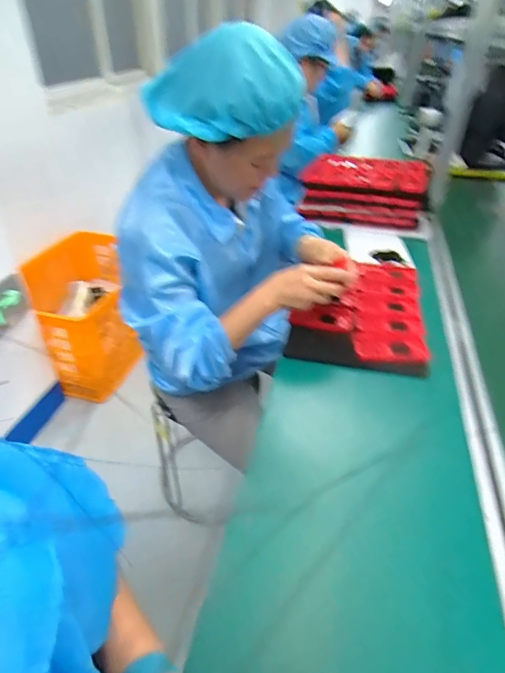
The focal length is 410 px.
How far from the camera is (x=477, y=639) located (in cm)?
43.8

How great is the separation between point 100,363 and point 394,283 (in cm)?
120.3

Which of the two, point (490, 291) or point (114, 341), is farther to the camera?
point (114, 341)

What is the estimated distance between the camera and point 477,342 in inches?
49.27

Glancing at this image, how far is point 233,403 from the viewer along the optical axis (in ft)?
2.93

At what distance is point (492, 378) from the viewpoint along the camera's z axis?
3.906ft

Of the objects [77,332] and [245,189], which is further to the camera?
[77,332]

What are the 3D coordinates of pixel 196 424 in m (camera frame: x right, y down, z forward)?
(-0.123, 0.195, 0.897)

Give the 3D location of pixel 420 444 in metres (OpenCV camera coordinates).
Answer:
(0.256, 0.165, 0.624)

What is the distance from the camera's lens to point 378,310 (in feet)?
2.74

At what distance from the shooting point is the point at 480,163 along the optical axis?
6.419ft

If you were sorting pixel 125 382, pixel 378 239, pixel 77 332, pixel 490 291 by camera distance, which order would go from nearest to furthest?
pixel 378 239 → pixel 490 291 → pixel 77 332 → pixel 125 382

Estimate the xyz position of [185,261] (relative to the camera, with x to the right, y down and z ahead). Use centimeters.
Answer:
(-11.4, -12.7, 69.1)

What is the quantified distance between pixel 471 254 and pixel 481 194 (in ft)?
1.48

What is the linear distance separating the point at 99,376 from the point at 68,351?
0.597 ft

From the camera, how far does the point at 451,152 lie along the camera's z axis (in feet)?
4.09

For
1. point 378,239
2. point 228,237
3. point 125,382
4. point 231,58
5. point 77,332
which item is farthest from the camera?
point 125,382

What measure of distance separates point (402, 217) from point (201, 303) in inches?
29.03

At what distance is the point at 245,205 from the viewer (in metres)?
0.81

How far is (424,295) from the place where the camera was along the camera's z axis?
2.906ft

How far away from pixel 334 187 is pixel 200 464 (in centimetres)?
106.9

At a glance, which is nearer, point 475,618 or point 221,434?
point 475,618

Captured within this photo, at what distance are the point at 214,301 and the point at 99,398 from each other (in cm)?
111.7
